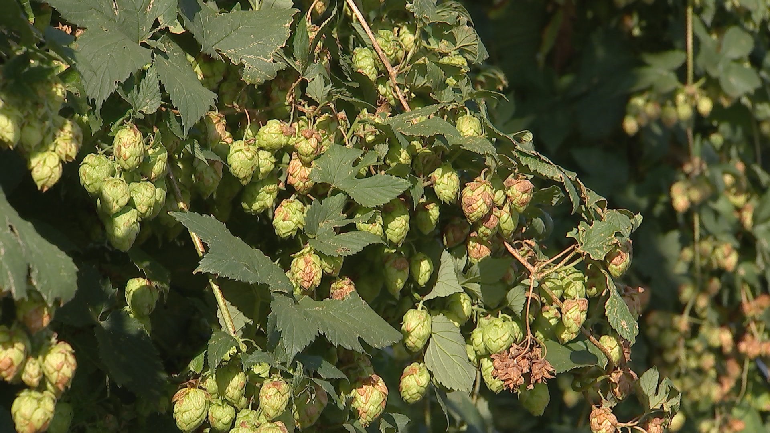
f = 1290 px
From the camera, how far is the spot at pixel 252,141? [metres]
0.953 m.
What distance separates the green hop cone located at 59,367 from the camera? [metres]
0.785 m.
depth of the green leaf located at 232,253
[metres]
0.883 m.
